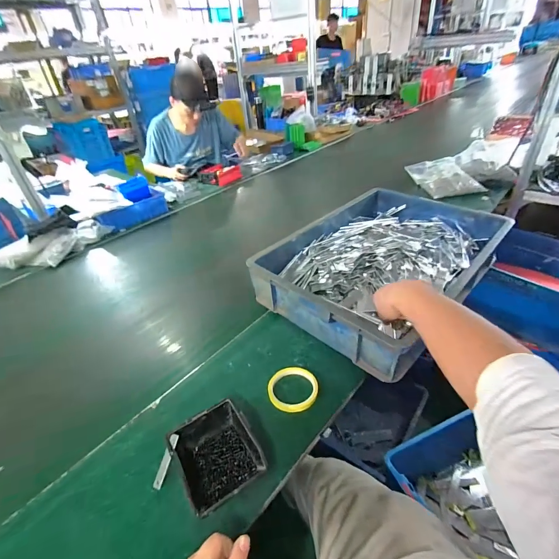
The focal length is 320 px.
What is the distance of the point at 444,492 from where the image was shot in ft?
3.39

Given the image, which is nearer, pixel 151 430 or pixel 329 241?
pixel 151 430

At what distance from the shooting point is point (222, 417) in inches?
22.44

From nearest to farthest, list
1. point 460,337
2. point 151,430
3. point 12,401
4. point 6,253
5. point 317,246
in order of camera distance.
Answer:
1. point 460,337
2. point 151,430
3. point 317,246
4. point 6,253
5. point 12,401

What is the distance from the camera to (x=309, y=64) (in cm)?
232.1

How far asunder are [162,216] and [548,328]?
1.57 m

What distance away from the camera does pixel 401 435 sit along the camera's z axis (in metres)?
1.14

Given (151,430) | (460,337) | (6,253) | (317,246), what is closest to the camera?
(460,337)

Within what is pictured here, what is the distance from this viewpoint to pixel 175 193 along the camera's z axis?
154.9 cm

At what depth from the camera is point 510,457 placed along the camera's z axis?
0.30 metres

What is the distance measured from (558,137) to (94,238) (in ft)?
6.05

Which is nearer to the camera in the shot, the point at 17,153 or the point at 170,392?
the point at 170,392

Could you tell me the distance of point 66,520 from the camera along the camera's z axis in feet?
1.55

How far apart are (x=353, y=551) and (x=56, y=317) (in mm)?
1286

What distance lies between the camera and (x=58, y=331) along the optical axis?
1.28m

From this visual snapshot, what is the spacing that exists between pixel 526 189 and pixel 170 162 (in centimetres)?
189.4

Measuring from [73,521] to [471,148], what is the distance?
74.17 inches

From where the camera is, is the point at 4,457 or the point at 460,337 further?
the point at 4,457

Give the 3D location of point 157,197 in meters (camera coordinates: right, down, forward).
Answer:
(-0.535, -0.361, 1.385)

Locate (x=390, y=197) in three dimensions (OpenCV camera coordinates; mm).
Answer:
(360, -264, 1020)

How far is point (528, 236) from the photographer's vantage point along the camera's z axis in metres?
1.40

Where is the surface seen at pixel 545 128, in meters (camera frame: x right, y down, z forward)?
(1.032, -0.588, 1.225)

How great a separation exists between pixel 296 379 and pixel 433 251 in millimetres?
514
